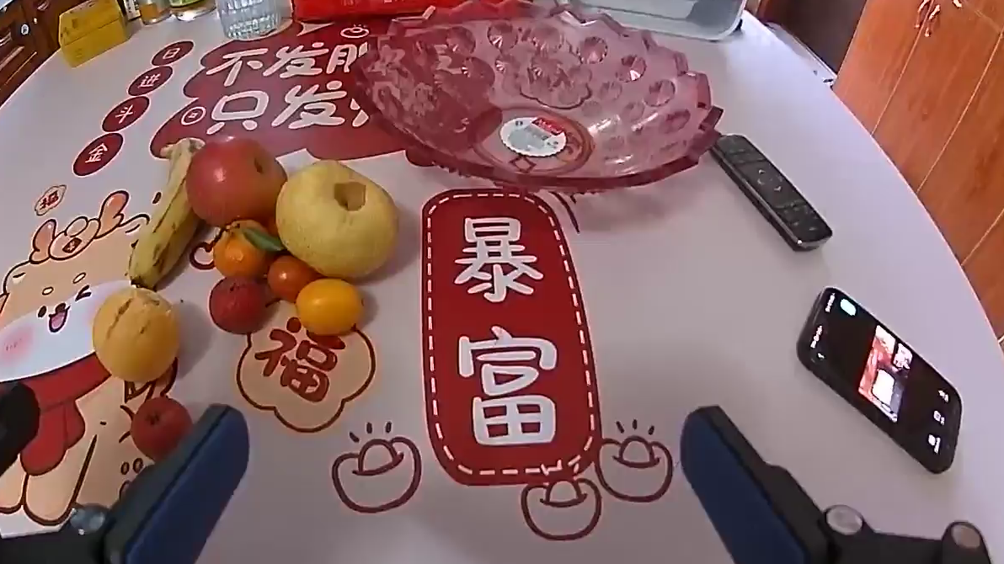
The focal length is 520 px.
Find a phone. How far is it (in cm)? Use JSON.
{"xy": [848, 347], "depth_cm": 27.6}
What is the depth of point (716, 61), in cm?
54.6
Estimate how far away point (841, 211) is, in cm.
38.2
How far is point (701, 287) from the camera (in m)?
0.322
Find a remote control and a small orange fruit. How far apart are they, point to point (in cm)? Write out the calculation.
Remote control: pixel (745, 164), depth ≈ 38.6 cm
Small orange fruit: pixel (328, 305), depth ≈ 27.4 cm
Gap across the image ≈ 33.0 cm
Depth gap = 38.6 − 27.4 = 11.2 cm
Distance = √(gap across the image² + depth gap²) = √(33.0² + 11.2²) = 34.8 cm
